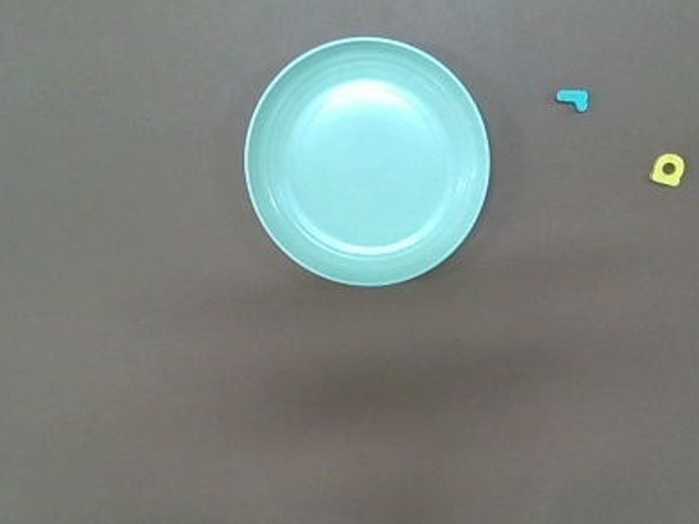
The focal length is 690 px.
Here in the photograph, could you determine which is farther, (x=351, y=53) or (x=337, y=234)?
(x=337, y=234)

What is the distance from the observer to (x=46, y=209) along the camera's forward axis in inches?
24.08

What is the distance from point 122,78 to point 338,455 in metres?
0.379

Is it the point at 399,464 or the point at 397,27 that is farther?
the point at 399,464

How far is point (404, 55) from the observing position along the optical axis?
544 mm

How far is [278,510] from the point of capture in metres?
0.658

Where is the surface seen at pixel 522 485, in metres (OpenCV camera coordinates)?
(0.166, 0.214, 0.633)

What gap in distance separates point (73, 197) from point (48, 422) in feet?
0.712

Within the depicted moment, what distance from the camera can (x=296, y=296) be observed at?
2.004 ft

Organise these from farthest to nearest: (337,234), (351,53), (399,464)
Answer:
1. (399,464)
2. (337,234)
3. (351,53)

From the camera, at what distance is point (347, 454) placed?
0.640 meters

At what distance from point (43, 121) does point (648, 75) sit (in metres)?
0.499

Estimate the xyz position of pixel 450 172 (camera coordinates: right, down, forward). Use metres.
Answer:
(0.084, -0.074, 0.569)

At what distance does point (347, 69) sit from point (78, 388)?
378 millimetres

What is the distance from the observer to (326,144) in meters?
0.573

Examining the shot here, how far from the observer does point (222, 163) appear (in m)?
0.591

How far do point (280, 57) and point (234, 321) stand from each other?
0.229m

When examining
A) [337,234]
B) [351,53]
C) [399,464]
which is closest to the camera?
[351,53]

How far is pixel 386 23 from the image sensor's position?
556 mm

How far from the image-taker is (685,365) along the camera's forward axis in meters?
0.596

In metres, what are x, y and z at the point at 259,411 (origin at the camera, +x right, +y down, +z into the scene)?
(-0.083, 0.139, 0.637)

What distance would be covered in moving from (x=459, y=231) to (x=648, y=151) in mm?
171
